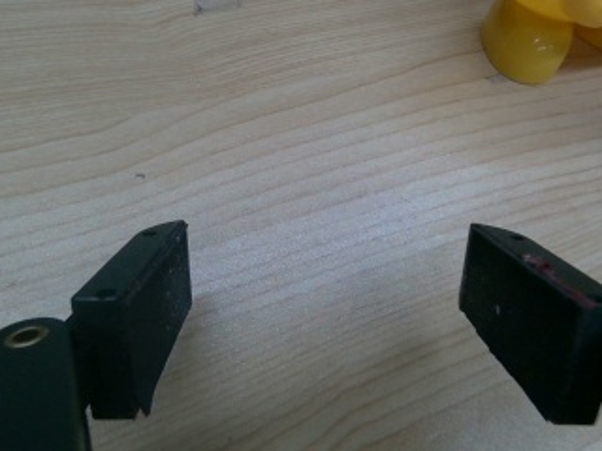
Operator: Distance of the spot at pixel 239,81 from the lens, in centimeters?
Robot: 15.3 centimeters.
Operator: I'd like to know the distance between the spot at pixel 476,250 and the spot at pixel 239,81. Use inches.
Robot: 4.2 inches.
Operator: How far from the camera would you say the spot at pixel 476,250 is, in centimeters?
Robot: 9.3 centimeters.
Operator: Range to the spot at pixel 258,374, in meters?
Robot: 0.104 meters.
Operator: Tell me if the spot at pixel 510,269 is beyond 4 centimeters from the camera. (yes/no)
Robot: Yes.
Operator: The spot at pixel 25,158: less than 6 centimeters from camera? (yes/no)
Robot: No.
